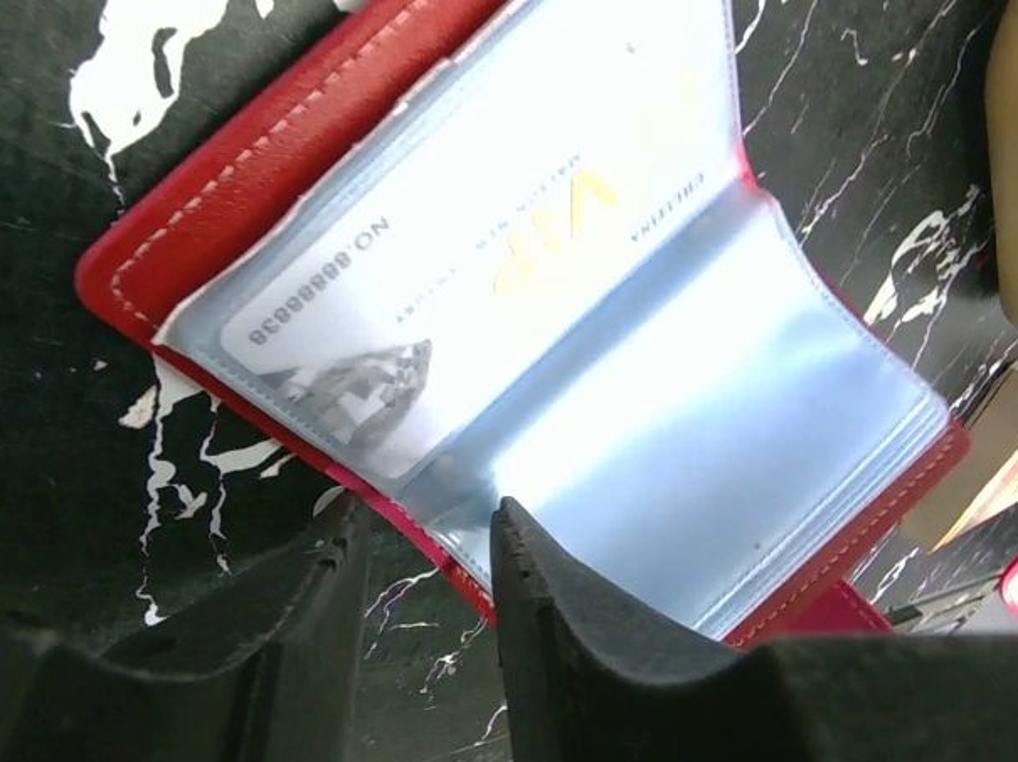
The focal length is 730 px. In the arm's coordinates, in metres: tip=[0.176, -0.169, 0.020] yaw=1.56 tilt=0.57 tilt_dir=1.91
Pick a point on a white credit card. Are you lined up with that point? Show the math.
White credit card: pixel (426, 285)
Spot straight below the gripper: (424, 496)
Gap right in the image ≈ -0.002 m
Gap up in the image ≈ 0.052 m
Image right, in the arm's axes = (cos(yaw), sin(yaw)) = (cos(1.56), sin(1.56)) = (0.011, 1.000)
Image up, in the arm's axes = (-sin(yaw), cos(yaw)) = (-1.000, 0.011)
Move = gap right * image right + gap up * image up = -0.002 * (0.011, 1.000) + 0.052 * (-1.000, 0.011) = (-0.052, -0.001) m
New position = tip + move = (0.176, -0.169) + (-0.052, -0.001) = (0.124, -0.170) m
Length of the move = sqrt((-0.052)^2 + (-0.001)^2) = 0.052 m
Lined up (within 0.02 m)? 0.052 >= 0.02, so no
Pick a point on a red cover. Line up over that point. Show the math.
Red cover: pixel (204, 217)
Spot straight below the gripper: (424, 496)
Gap right in the image ≈ -0.032 m
Gap up in the image ≈ 0.068 m
Image right, in the arm's axes = (cos(yaw), sin(yaw)) = (cos(1.56), sin(1.56)) = (0.011, 1.000)
Image up, in the arm's axes = (-sin(yaw), cos(yaw)) = (-1.000, 0.011)
Move = gap right * image right + gap up * image up = -0.032 * (0.011, 1.000) + 0.068 * (-1.000, 0.011) = (-0.068, -0.031) m
New position = tip + move = (0.176, -0.169) + (-0.068, -0.031) = (0.108, -0.200) m
Length of the move = sqrt((-0.068)^2 + (-0.031)^2) = 0.075 m
Lined up before the move (within 0.02 m)? 0.075 >= 0.02, so no
